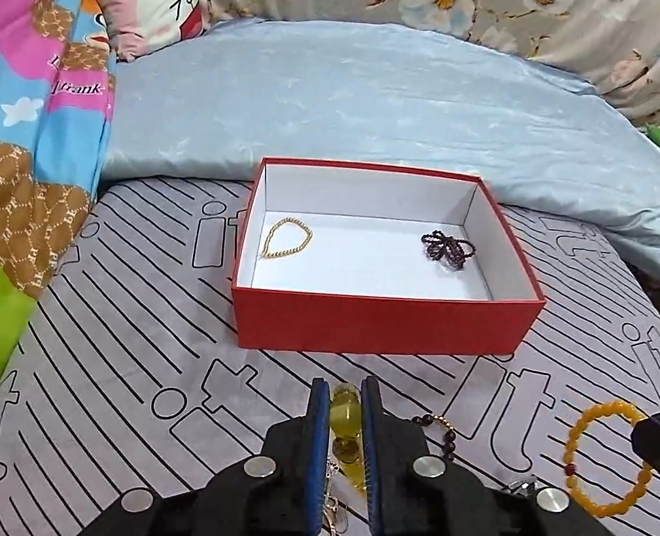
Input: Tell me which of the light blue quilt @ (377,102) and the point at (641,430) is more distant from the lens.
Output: Out of the light blue quilt @ (377,102) and the point at (641,430), the one further from the camera is the light blue quilt @ (377,102).
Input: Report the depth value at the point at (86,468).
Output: The depth of the point at (86,468) is 0.207 meters.
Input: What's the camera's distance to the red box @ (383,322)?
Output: Along the camera's viewing axis, the red box @ (383,322) is 0.275 meters out.
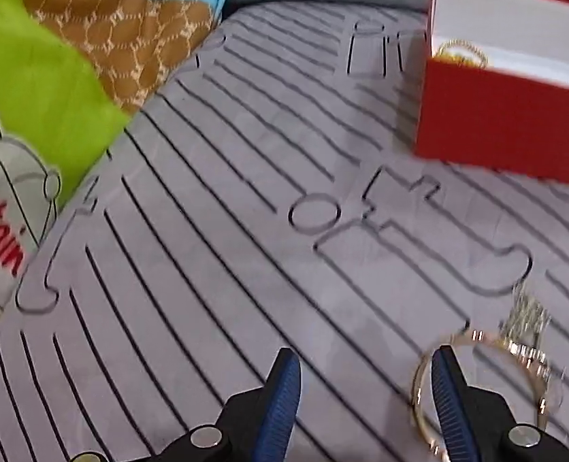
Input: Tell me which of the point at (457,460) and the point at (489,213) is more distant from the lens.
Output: Out of the point at (457,460) and the point at (489,213), the one further from the camera is the point at (489,213).
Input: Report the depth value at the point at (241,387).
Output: The depth of the point at (241,387) is 0.160 meters.
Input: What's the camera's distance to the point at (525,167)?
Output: Along the camera's viewing axis, the point at (525,167) is 0.205 meters out.
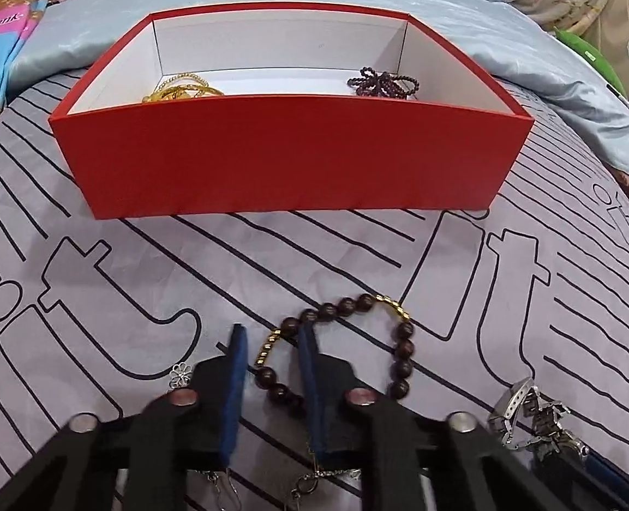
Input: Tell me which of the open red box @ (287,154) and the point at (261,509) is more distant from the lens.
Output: Out of the open red box @ (287,154) and the point at (261,509), the one further from the camera is the open red box @ (287,154).
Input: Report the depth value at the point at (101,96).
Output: The depth of the point at (101,96) is 0.143 meters.
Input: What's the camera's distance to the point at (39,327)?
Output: Along the camera's viewing axis, the point at (39,327) is 0.112 meters out.
